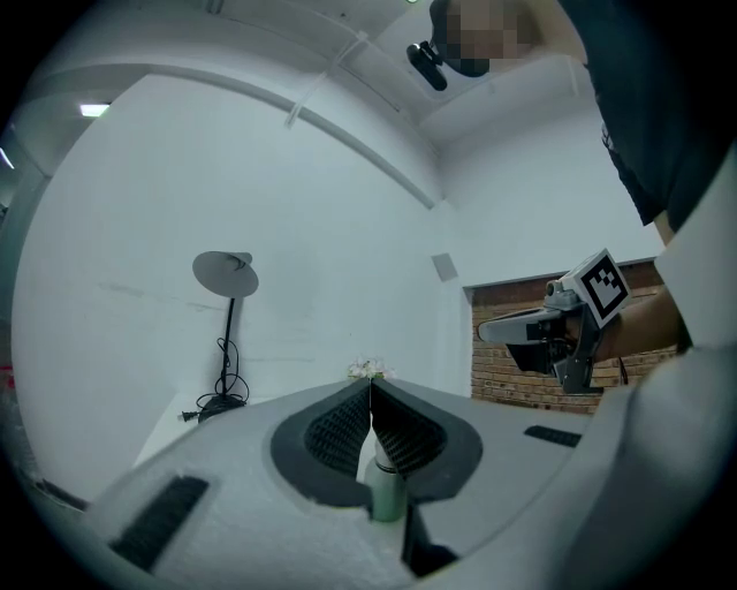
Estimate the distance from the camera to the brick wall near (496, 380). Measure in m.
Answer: 1.039 metres
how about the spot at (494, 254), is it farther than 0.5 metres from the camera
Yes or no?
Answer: yes
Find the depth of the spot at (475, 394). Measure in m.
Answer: 1.132 metres
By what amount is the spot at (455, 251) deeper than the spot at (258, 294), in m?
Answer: 0.780 metres
